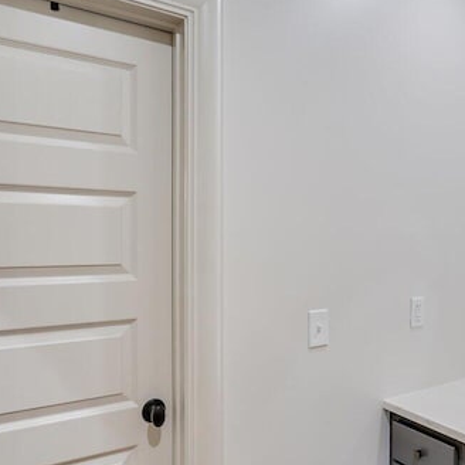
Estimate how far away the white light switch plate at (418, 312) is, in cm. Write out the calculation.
Endpoints: (417, 296), (416, 328)
Actual size ≈ 12.6 cm
Size in the image = √((417 - 416)² + (328 - 296)²) = 32 px
Focal length ≈ 460 px
Distance from the camera = focal length × actual size / size in the image = 460 × 12.6 / 32 = 181.1 cm
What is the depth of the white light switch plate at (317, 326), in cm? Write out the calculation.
Endpoints: (318, 309), (318, 348)
Actual size ≈ 13.1 cm
Size in the image = 348 - 309 = 39 px
Distance from the camera = focal length × actual size / size in the image = 460 × 13.1 / 39 = 154.5 cm
